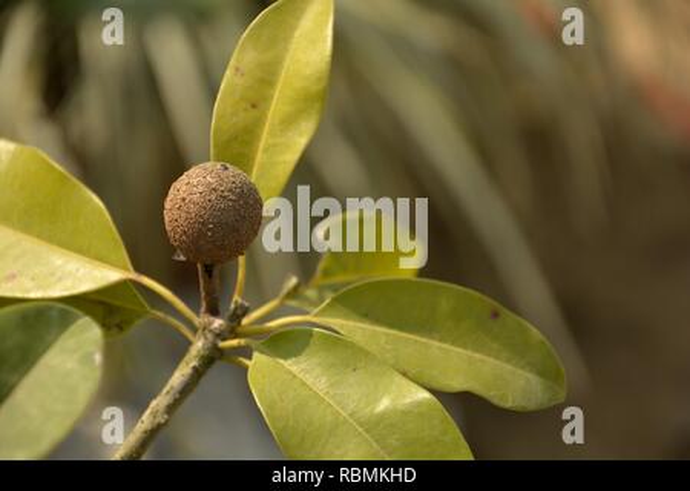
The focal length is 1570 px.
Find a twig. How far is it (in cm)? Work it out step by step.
Pixel: (186, 367)
Edges: (132, 459), (216, 267)
Size in the image = sqrt((216 - 132)^2 + (459 - 267)^2) = 210 px
True size: about 6.6 cm
Distance = focal length * true size / size in the image = 1570 * 6.6 / 210 = 49.3 cm
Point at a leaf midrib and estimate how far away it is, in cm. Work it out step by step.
Pixel: (440, 346)
Edges: (315, 315), (560, 388)
Size in the image = sqrt((560 - 315)^2 + (388 - 315)^2) = 256 px
True size: about 8.7 cm
Distance = focal length * true size / size in the image = 1570 * 8.7 / 256 = 53.4 cm
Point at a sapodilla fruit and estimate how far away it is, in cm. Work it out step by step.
Pixel: (212, 214)
Edges: (189, 260), (233, 166)
Size in the image = sqrt((233 - 189)^2 + (260 - 166)^2) = 104 px
True size: about 3.2 cm
Distance = focal length * true size / size in the image = 1570 * 3.2 / 104 = 48.3 cm
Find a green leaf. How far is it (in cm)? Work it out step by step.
Pixel: (448, 341)
Edges: (331, 298), (565, 384)
Size in the image = sqrt((565 - 331)^2 + (384 - 298)^2) = 249 px
True size: about 8.5 cm
Distance = focal length * true size / size in the image = 1570 * 8.5 / 249 = 53.6 cm
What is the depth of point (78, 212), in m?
0.525
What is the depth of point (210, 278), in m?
0.500
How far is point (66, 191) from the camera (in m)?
0.522
